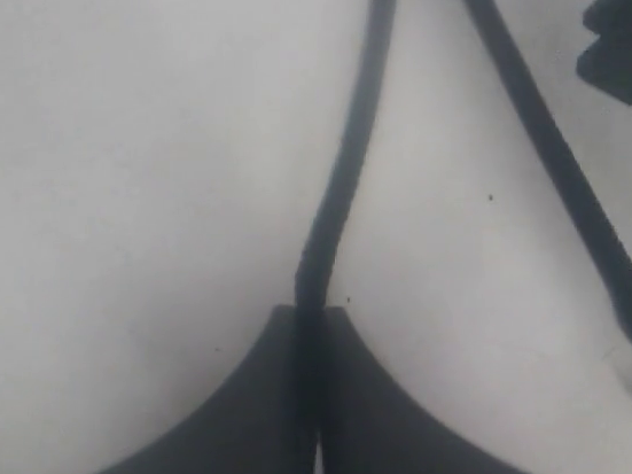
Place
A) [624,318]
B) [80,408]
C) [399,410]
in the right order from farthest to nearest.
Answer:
1. [624,318]
2. [80,408]
3. [399,410]

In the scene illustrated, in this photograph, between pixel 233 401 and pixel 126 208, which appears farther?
pixel 126 208

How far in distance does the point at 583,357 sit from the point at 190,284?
0.107 meters

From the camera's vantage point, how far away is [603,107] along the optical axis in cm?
17.0

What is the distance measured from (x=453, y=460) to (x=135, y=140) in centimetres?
11.0

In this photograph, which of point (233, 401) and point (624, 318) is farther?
point (624, 318)

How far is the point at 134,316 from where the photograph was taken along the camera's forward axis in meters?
0.135

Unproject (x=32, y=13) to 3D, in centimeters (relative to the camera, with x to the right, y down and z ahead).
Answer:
(-7.2, -5.7, 14.3)

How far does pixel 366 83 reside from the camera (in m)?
0.157

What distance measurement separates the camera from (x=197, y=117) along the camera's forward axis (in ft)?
0.479

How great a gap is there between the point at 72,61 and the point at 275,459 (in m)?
0.120

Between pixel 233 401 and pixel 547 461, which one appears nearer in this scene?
pixel 233 401

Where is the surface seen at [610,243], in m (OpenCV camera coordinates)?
(0.084, 0.002, 0.164)

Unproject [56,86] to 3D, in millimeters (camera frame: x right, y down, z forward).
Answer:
(-65, -38, 141)

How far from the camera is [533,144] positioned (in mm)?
164

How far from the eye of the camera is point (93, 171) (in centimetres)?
13.9

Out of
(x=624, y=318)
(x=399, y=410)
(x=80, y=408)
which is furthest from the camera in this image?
(x=624, y=318)

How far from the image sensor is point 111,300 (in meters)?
0.135

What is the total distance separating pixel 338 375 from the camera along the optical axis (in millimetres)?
88

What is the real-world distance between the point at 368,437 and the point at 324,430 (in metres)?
0.026

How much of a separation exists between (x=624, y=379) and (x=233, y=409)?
127 mm

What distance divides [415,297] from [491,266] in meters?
0.024

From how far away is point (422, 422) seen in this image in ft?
0.245
